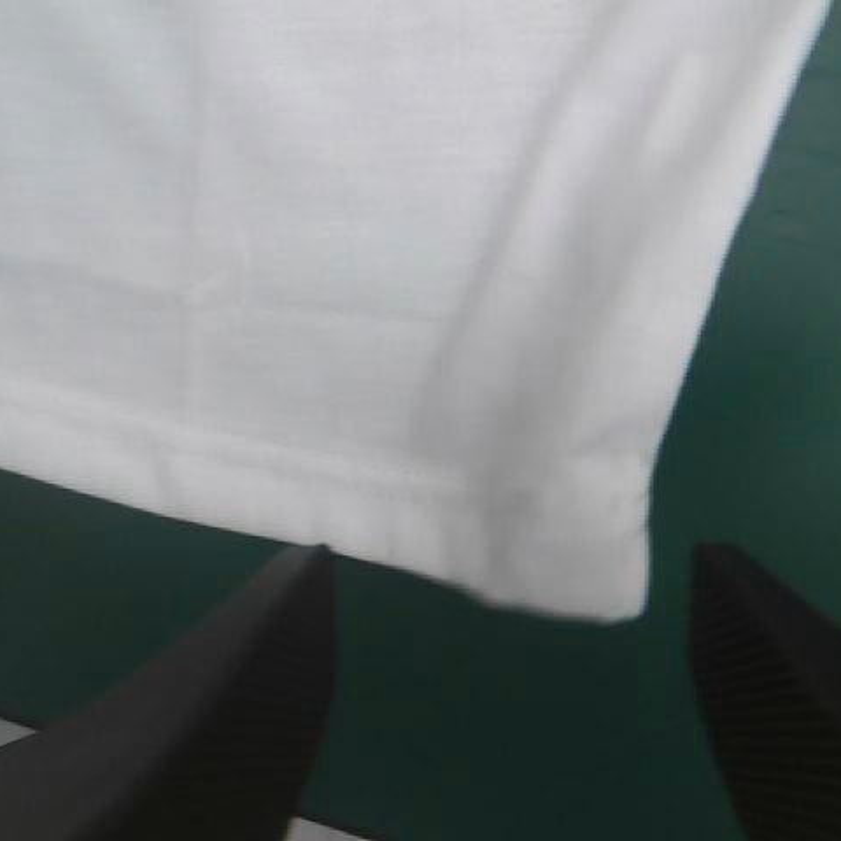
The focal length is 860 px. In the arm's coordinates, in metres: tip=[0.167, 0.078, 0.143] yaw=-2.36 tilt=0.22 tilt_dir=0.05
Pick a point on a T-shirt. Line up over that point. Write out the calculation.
T-shirt: at (342, 263)
Going straight down, the gripper lands at: (552, 465)
Offset right in the image: about -0.047 m
Offset up in the image: about 0.042 m
Image right, in the arm's axes = (cos(yaw), sin(yaw)) = (cos(-2.36), sin(-2.36)) = (-0.710, -0.704)
Image up, in the arm's axes = (-sin(yaw), cos(yaw)) = (0.704, -0.710)
Move = offset right * image right + offset up * image up = -0.047 * (-0.710, -0.704) + 0.042 * (0.704, -0.710) = (0.063, 0.003) m
Target = tip + move = (0.167, 0.078) + (0.063, 0.003) = (0.230, 0.081) m
Length of the move = sqrt(0.063^2 + 0.003^2) = 0.063 m
Lined up to begin with (within 0.02 m)? 0.063 >= 0.02, so no
